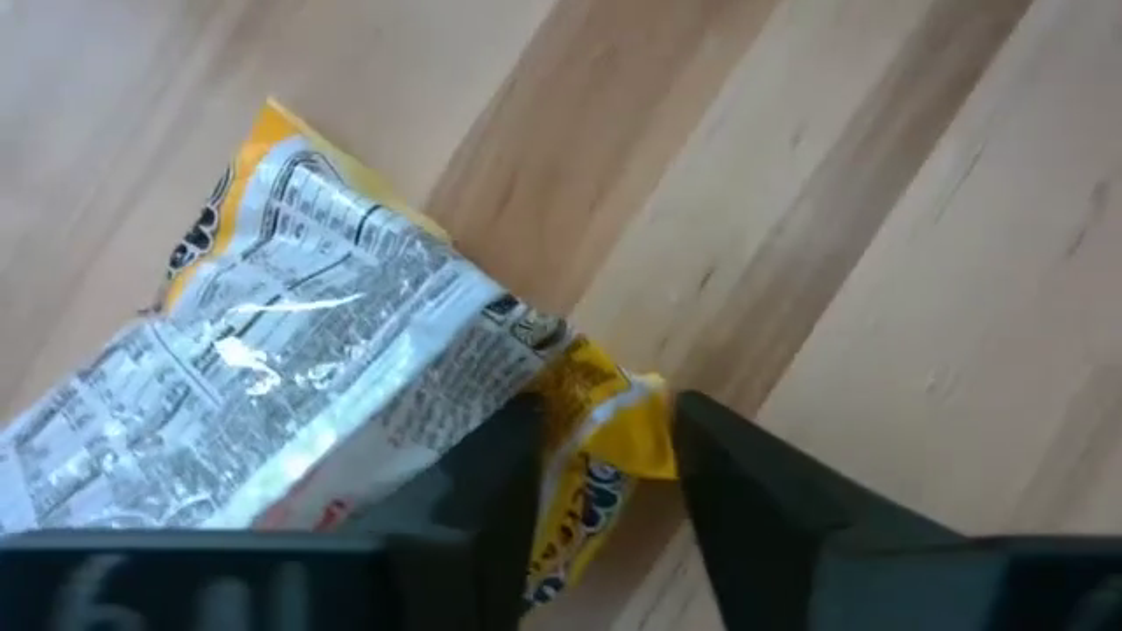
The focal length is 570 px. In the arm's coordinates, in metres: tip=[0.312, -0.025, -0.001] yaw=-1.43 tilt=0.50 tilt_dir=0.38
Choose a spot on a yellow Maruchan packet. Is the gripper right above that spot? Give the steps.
Yellow Maruchan packet: pixel (609, 449)
Going straight down, the gripper lands at: (617, 419)
Gap right in the picture ~ -0.001 m
Gap up in the picture ~ -0.005 m
Picture right, in the arm's axes = (cos(yaw), sin(yaw)) = (cos(-1.43), sin(-1.43)) = (0.140, -0.990)
Picture up, in the arm's axes = (-sin(yaw), cos(yaw)) = (0.990, 0.140)
Move = gap right * picture right + gap up * picture up = -0.001 * (0.140, -0.990) + (-0.005) * (0.990, 0.140) = (-0.005, 0.000) m
New position = tip + move = (0.312, -0.025) + (-0.005, 0.000) = (0.307, -0.025) m
Distance to move = sqrt((-0.005)**2 + 0.000**2) = 0.005 m
Lined up (within 0.02 m)? 0.005 < 0.02, so yes
